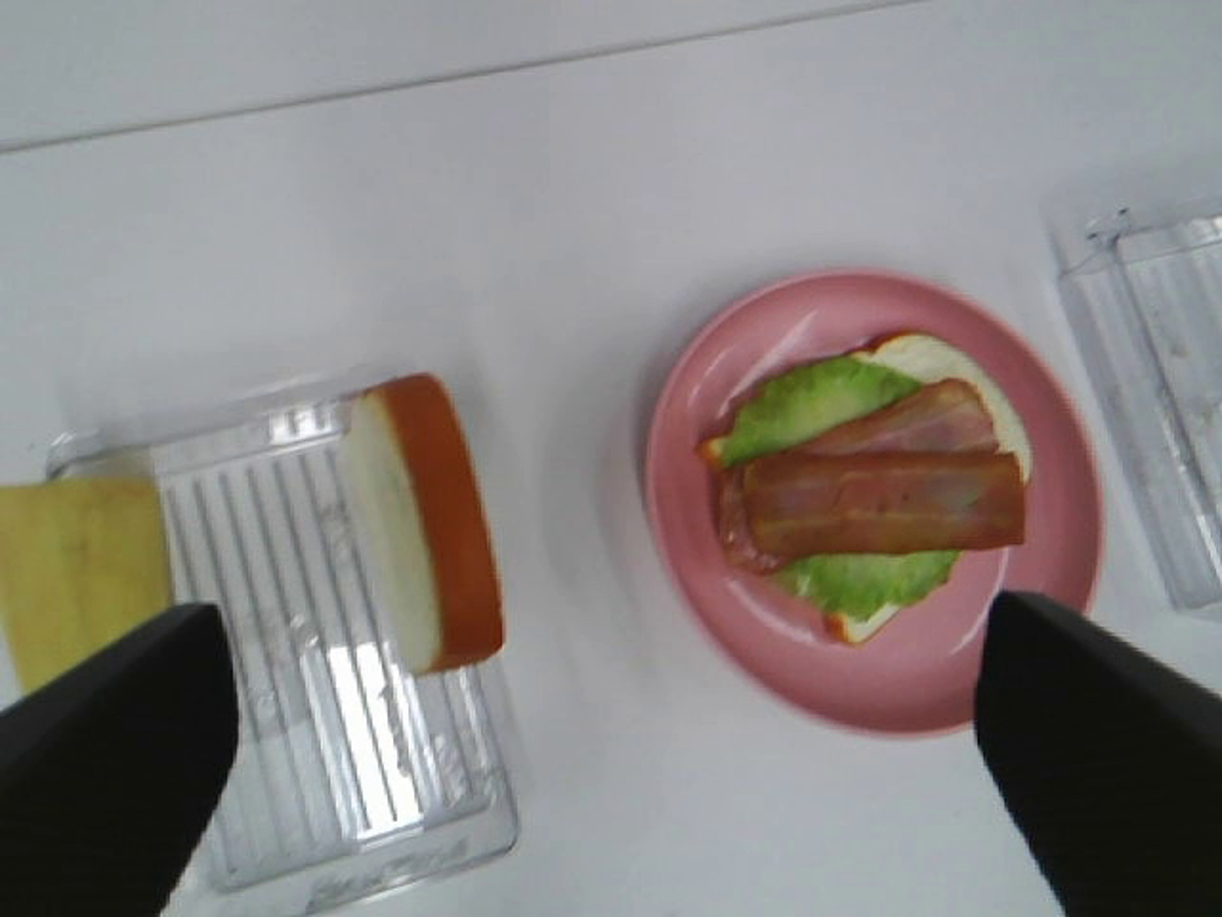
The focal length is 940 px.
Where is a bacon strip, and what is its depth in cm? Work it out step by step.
Location: (881, 501)
Opposite edges: (743, 506), (1022, 506)
Apparent size = 1022 - 743 = 279 px
True size ≈ 12.7 cm
Distance = focal length · true size / apparent size = 940 · 12.7 / 279 = 42.8 cm
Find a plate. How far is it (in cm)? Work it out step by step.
Location: (909, 679)
Opposite edges: (718, 639), (1023, 344)
Apparent size = √((1023 - 718)² + (639 - 344)²) = 424 px
True size ≈ 19.5 cm
Distance = focal length · true size / apparent size = 940 · 19.5 / 424 = 43.2 cm
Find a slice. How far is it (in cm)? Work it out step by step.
Location: (409, 463)
Opposite edges: (389, 383), (458, 665)
Apparent size = √((458 - 389)² + (665 - 383)²) = 290 px
True size ≈ 9.2 cm
Distance = focal length · true size / apparent size = 940 · 9.2 / 290 = 29.8 cm
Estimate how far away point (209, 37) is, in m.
0.442
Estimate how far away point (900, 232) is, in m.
0.473
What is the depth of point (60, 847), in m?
0.084
